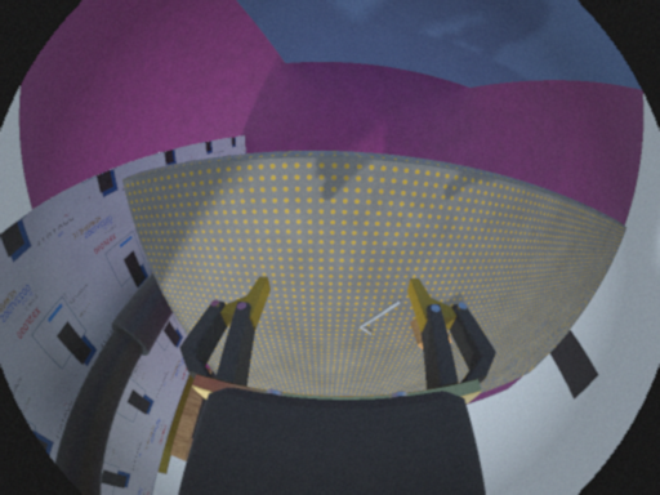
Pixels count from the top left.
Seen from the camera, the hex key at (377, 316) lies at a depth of 20.3 cm.
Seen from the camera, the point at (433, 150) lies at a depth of 90.2 cm.
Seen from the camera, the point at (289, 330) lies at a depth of 21.8 cm.
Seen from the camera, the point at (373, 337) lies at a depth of 22.5 cm.
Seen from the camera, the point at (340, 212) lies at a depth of 15.0 cm.
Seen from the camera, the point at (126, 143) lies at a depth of 80.4 cm.
